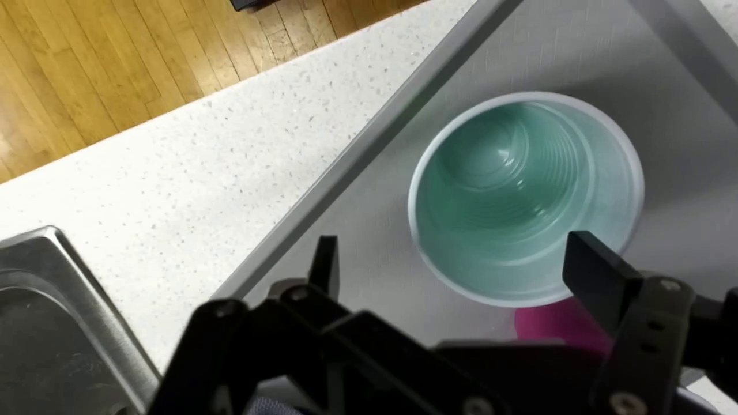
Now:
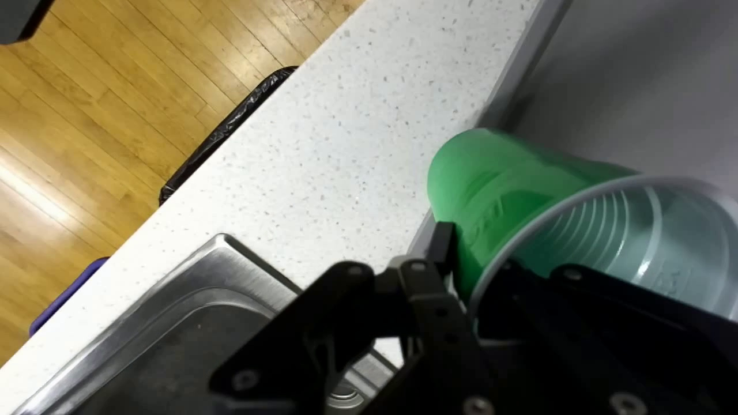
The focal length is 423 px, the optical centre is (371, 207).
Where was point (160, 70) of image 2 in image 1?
[128, 51]
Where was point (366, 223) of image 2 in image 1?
[186, 262]
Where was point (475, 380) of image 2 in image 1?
on the gripper
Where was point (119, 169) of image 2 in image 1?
[48, 124]
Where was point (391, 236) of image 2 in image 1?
[205, 281]
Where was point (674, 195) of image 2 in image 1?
moved
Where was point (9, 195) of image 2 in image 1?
out of view
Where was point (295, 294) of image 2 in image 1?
[105, 304]
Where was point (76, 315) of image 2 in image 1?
out of view
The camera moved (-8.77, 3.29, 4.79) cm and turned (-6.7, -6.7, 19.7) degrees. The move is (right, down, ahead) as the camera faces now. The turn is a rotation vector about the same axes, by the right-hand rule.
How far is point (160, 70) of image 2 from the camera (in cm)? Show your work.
Same point in image 1: (128, 51)
Lens distortion: small
With the camera's turn undone = (128, 51) rotated by (6.7, 6.7, -19.7) degrees = (137, 88)
Disparity in x = 137 - 160 = -23 px
Pixels from centre = 137 - 371 = -234 px
Depth = (focal length * move right - pixels from centre * move ahead) / disparity = (423 * (-8.77) - (-234) * 4.79) / (-23) = (-3709.71 - (-1120.86)) / (-23) = -2588.85 / (-23) = 112.6 cm
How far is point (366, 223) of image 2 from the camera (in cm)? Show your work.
Same point in image 1: (186, 262)
Lens distortion: small
With the camera's turn undone = (186, 262) rotated by (6.7, 6.7, -19.7) degrees = (263, 260)
Disparity in x = 263 - 366 = -103 px
Pixels from centre = 263 - 371 = -108 px
Depth = (focal length * move right - pixels from centre * move ahead) / disparity = (423 * (-8.77) - (-108) * 4.79) / (-103) = (-3709.71 - (-517.32)) / (-103) = -3192.39 / (-103) = 31.0 cm
